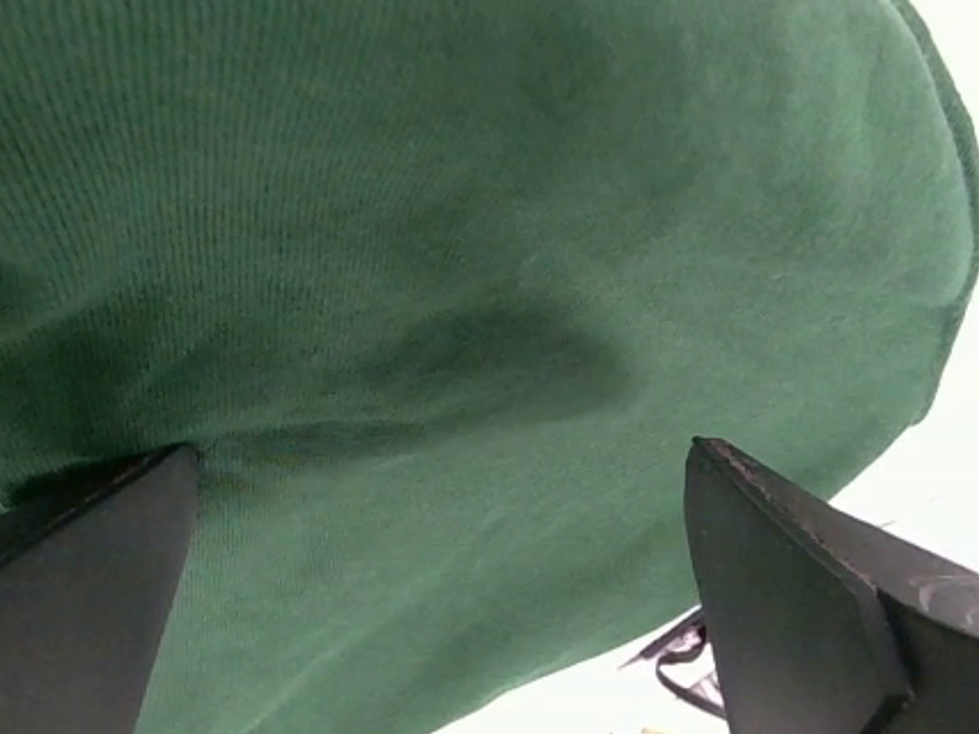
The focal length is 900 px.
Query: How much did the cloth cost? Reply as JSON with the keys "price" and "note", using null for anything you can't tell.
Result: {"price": null, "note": "The photo doesn't show what the cloth cost."}
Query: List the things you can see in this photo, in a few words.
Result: Green fabric, two dark gripper fingers, a white surface, and a partly hidden dark item
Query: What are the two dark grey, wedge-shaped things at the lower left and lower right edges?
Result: The gripper's fingers
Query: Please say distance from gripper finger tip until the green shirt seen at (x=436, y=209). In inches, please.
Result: 2.0 inches
